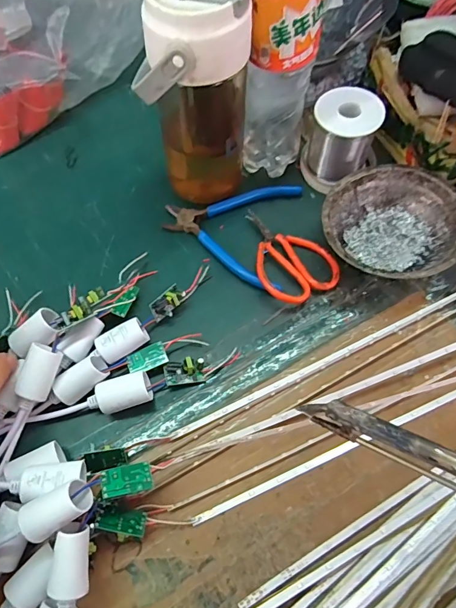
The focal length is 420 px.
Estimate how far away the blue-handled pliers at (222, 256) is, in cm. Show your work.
Edge pixels: (166, 228), (302, 188)
Actual size across the line of sight ≈ 14.9 cm
Size in pixels = sqrt((302 - 166)^2 + (228 - 188)^2) = 142 px
Distance from the camera = focal length * actual size / size in pixels = 420 * 14.9 / 142 = 44.1 cm
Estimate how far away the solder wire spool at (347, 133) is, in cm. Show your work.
Edge pixels: (358, 87), (320, 193)
Actual size across the line of sight ≈ 11.4 cm
Size in pixels = sqrt((358 - 320)^2 + (193 - 87)^2) = 113 px
Distance from the camera = focal length * actual size / size in pixels = 420 * 11.4 / 113 = 42.4 cm
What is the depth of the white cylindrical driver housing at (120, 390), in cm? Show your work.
Edge pixels: (88, 403), (150, 383)
Actual size across the line of sight ≈ 5.6 cm
Size in pixels = sqrt((150 - 88)^2 + (403 - 383)^2) = 65 px
Distance from the camera = focal length * actual size / size in pixels = 420 * 5.6 / 65 = 36.2 cm
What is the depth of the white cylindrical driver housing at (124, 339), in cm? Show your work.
Edge pixels: (96, 355), (141, 324)
Actual size across the line of sight ≈ 4.9 cm
Size in pixels = sqrt((141 - 96)^2 + (355 - 324)^2) = 55 px
Distance from the camera = focal length * actual size / size in pixels = 420 * 4.9 / 55 = 37.4 cm
